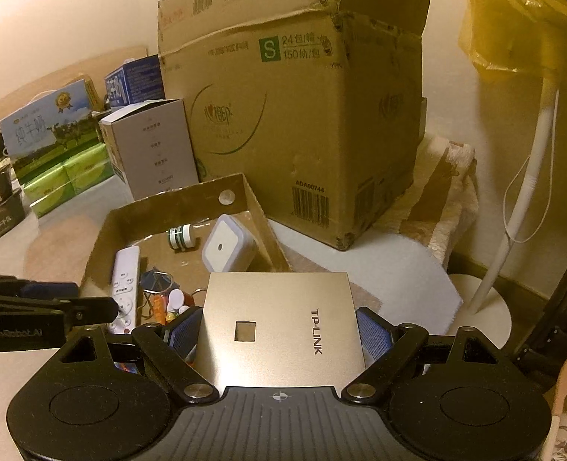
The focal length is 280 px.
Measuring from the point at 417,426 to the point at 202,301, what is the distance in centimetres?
27.8

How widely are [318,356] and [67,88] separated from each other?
2.700ft

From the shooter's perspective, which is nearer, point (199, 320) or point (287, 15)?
point (199, 320)

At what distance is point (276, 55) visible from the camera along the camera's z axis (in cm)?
25.2

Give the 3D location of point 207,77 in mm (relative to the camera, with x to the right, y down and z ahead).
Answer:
(-108, -220, 344)

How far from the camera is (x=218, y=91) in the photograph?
344mm

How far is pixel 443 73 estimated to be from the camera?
0.611 m

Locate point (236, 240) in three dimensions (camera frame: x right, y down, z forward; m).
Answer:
(-0.048, 0.010, 0.283)

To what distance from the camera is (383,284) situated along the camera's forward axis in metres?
0.292

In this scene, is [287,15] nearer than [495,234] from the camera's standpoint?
Yes

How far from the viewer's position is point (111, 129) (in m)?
0.354

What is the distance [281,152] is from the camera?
0.326 m

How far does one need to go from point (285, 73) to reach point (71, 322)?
0.936 ft

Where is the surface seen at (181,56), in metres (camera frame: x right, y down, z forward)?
(-0.163, -0.284, 0.364)

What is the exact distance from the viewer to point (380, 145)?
0.323 metres

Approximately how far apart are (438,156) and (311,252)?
17.83 inches

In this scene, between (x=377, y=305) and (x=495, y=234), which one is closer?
(x=377, y=305)

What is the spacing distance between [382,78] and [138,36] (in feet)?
6.517

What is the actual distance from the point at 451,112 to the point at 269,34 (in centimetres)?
67.3

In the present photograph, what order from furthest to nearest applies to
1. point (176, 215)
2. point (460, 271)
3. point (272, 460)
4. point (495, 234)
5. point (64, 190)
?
point (460, 271)
point (495, 234)
point (64, 190)
point (176, 215)
point (272, 460)

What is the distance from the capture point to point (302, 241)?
36.4 centimetres

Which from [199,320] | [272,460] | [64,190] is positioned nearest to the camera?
[272,460]

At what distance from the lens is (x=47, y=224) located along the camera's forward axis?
48.3cm
